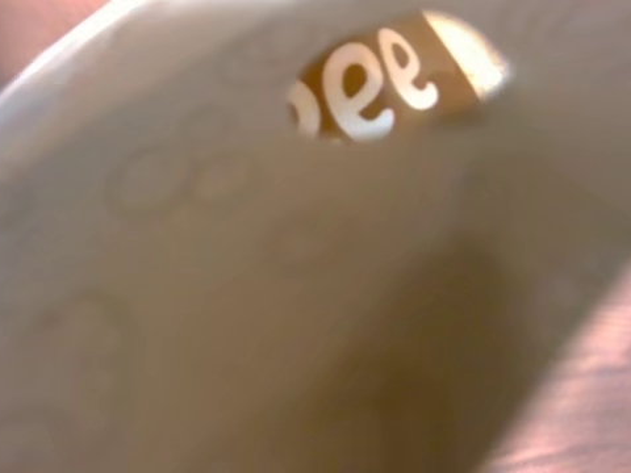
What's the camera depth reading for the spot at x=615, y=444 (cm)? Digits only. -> 52.4
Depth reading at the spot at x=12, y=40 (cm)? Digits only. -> 44.0
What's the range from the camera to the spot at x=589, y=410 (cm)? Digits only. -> 52.2
